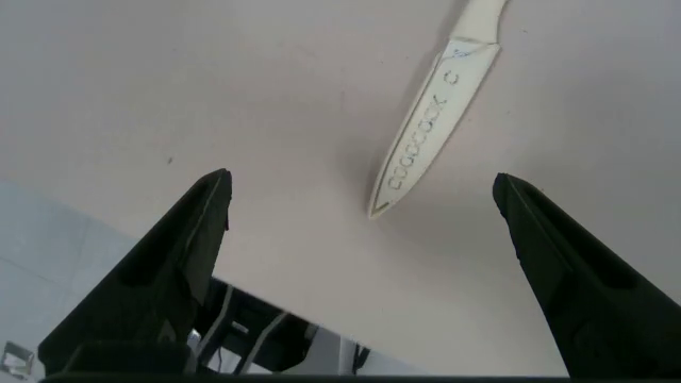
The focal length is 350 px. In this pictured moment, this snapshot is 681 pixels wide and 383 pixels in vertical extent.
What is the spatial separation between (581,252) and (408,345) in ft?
0.473

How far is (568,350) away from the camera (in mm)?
85

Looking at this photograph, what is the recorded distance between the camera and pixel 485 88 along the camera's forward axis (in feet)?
0.631

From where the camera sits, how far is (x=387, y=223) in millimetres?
204

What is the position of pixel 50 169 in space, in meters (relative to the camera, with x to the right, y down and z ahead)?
(-0.188, -0.016, 0.224)

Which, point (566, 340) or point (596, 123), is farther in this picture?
point (596, 123)

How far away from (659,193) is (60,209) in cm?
36.0

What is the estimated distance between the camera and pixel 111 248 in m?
0.222

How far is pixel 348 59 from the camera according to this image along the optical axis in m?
0.199

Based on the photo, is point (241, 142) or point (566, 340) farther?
point (241, 142)

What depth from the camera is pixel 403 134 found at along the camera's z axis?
0.648ft

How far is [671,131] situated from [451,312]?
15.4cm

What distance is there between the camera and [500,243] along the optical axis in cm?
19.8

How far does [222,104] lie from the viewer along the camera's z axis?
209 mm

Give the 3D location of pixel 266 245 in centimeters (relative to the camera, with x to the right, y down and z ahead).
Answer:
(-4.4, 3.2, 21.2)

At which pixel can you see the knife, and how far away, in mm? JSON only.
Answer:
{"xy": [436, 107], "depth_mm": 190}

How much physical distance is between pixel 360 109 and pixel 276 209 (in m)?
0.077
